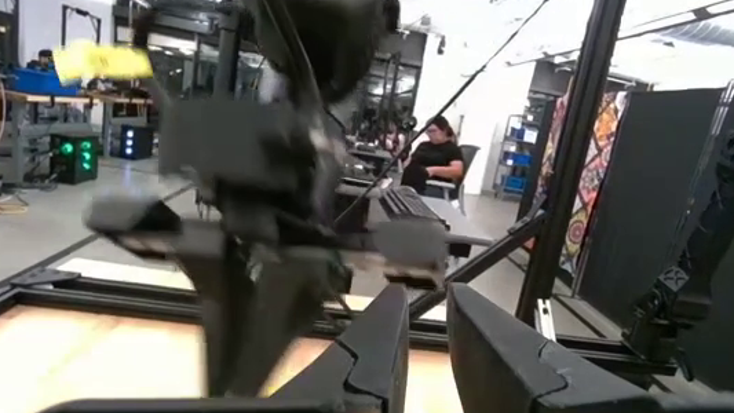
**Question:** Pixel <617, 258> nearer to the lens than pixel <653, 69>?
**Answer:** Yes.

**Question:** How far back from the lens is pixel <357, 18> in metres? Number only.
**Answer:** 0.21

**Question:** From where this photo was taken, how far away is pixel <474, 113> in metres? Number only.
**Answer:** 5.03

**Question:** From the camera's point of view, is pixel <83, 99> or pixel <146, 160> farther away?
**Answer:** pixel <146, 160>

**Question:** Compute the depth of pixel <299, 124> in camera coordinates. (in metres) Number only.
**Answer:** 0.19

